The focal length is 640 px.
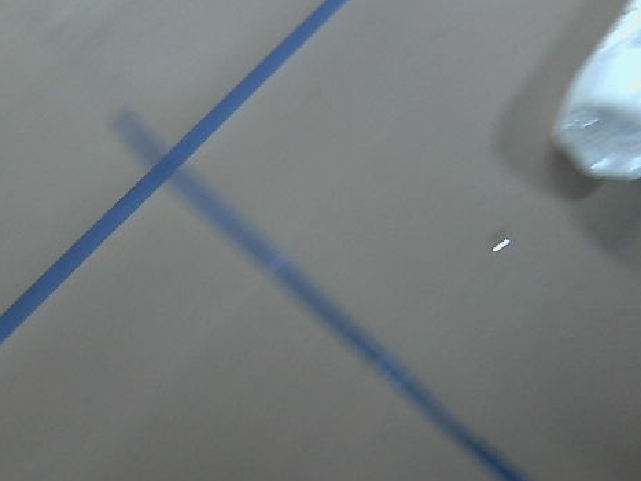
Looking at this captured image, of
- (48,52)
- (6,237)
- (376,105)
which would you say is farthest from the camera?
(376,105)

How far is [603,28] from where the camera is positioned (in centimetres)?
45.5

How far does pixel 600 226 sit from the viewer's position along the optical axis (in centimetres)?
41.5

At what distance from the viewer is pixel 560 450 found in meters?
0.372

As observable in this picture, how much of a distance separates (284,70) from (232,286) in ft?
0.442

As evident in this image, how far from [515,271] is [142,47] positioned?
0.257 meters

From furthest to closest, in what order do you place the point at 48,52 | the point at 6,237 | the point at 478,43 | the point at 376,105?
the point at 478,43, the point at 376,105, the point at 48,52, the point at 6,237

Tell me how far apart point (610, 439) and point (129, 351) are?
11.24 inches

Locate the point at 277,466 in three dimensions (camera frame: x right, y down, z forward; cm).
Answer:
(-2.2, 11.8, 33.0)

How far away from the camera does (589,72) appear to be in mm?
396

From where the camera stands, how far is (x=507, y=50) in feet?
1.410

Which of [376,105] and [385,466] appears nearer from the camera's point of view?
[385,466]

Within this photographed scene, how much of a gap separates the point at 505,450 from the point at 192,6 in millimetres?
316

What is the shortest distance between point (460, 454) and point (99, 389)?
199 millimetres

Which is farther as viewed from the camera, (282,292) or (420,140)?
(420,140)

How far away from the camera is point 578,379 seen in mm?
385

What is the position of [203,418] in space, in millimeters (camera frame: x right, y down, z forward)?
(-60, 92, 327)

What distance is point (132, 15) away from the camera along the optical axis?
0.370 meters

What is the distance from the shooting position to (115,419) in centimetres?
31.6

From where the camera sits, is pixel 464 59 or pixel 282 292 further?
pixel 464 59

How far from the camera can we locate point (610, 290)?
40.6 cm

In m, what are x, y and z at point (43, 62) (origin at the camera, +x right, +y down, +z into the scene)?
(-0.150, -0.096, 0.351)

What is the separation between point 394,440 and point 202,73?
23.5 cm
